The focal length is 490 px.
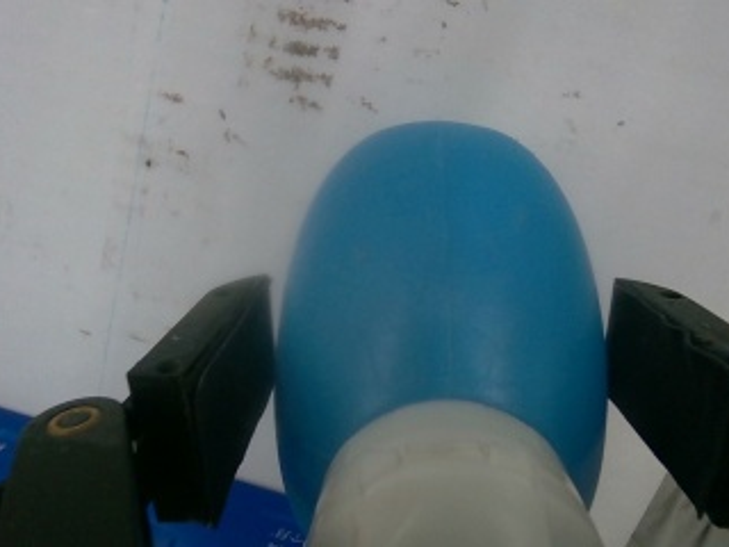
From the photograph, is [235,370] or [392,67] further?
[392,67]

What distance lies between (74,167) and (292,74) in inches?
4.37

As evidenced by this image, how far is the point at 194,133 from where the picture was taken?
0.732ft

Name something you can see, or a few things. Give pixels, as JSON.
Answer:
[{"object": "bottle", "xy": [443, 308]}]

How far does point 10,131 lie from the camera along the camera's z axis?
0.756ft

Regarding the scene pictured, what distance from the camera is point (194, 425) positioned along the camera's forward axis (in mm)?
69

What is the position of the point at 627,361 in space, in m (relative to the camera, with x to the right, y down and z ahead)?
(0.050, 0.017, 0.090)

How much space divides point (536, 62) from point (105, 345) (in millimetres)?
244

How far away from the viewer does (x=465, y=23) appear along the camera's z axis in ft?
0.662

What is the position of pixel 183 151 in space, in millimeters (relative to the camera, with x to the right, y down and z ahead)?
(-81, -55, 226)

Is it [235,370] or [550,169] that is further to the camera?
[550,169]

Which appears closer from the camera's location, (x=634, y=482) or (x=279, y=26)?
(x=279, y=26)

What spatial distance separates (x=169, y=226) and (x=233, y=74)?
0.249ft

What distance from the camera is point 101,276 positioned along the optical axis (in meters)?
0.245

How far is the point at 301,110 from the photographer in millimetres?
216

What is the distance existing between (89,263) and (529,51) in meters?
0.224

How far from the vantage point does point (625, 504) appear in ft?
0.837

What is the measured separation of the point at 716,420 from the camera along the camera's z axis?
68 mm
